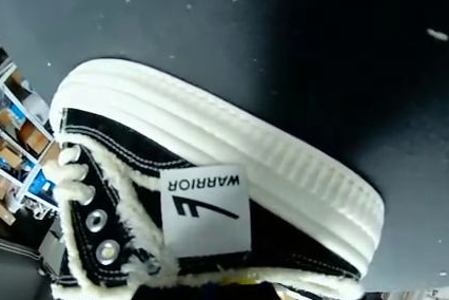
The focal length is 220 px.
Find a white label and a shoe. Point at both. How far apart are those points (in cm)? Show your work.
White label: at (203, 200), depth ≈ 8.7 cm
Shoe: at (129, 123), depth ≈ 10.2 cm
Offset across the image ≈ 5.1 cm
Depth offset = 10.2 - 8.7 = 1.5 cm
Distance = √(offset across the image² + depth offset²) = √(5.1² + 1.5²) = 5.3 cm
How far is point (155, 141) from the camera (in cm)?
9.9
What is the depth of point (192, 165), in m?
0.093
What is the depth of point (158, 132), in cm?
9.8
